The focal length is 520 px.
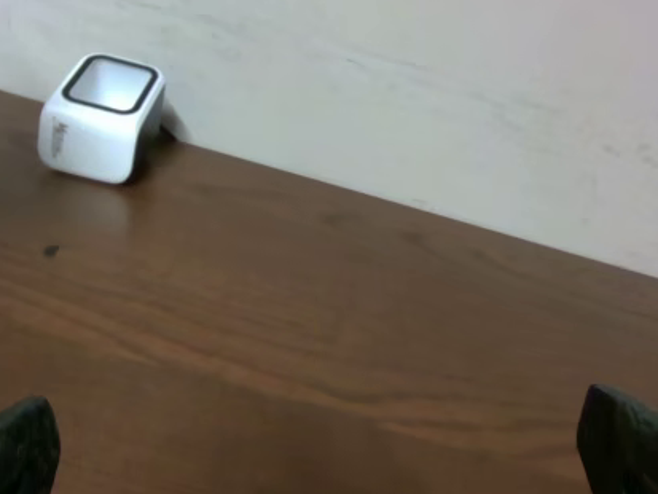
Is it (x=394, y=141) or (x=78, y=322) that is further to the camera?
(x=394, y=141)

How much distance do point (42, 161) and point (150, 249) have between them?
0.17 meters

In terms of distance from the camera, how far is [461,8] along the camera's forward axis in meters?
0.53

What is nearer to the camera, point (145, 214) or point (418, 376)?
point (418, 376)

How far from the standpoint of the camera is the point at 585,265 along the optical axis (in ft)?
2.05

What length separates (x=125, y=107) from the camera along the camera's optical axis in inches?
18.73

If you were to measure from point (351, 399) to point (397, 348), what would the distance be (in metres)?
0.07

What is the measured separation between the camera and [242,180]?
56.4 centimetres

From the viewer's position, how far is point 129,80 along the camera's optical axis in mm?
498

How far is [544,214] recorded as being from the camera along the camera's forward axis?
2.064ft

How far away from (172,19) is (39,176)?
221mm

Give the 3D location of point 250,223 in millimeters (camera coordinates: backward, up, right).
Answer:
(-490, 22, -75)

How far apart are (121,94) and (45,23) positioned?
0.549ft

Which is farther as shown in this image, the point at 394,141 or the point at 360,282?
the point at 394,141

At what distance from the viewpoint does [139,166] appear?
52.6cm

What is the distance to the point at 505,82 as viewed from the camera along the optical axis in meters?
0.56

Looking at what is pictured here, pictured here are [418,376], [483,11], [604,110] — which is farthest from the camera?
[604,110]

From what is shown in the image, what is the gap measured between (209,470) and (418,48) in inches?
18.07

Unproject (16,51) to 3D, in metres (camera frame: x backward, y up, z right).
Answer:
(-0.570, 0.222, -0.355)

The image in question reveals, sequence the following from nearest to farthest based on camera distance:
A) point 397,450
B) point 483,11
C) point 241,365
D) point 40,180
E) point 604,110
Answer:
1. point 397,450
2. point 241,365
3. point 40,180
4. point 483,11
5. point 604,110

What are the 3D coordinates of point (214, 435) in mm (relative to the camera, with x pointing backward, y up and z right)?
(-281, -104, -63)

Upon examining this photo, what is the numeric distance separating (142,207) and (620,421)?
0.44 meters

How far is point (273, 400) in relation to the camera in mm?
314
